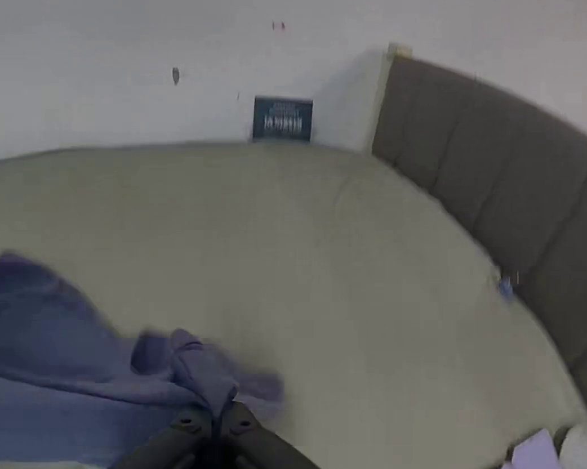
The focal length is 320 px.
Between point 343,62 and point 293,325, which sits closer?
point 293,325

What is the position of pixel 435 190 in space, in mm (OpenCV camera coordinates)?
(302, -96, 644)

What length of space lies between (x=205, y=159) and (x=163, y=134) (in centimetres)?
32.2

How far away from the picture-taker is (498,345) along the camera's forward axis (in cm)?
33.7

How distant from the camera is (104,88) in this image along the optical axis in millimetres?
730

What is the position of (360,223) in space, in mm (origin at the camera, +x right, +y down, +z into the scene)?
(106, -18, 500)

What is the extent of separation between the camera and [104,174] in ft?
1.844

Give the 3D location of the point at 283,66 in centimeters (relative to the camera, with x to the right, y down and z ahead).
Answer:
(-1.0, -48.9, 86.4)

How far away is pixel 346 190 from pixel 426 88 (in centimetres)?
34.0

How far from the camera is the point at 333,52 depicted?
2.864 feet

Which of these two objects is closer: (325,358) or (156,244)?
(325,358)

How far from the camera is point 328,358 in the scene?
0.999 ft

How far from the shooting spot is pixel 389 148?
812mm

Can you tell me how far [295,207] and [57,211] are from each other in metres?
0.408

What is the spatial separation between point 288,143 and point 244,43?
0.334 meters

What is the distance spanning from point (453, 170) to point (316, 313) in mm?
441

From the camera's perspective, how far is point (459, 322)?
359mm

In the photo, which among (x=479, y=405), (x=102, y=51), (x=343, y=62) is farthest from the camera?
(x=343, y=62)

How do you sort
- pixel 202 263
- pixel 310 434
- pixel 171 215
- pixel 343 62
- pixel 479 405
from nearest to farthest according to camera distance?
pixel 310 434
pixel 479 405
pixel 202 263
pixel 171 215
pixel 343 62

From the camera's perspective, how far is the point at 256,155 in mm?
693

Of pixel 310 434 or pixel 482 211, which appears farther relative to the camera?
pixel 482 211

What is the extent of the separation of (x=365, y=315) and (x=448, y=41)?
1.055 meters

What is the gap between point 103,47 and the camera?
0.665 m
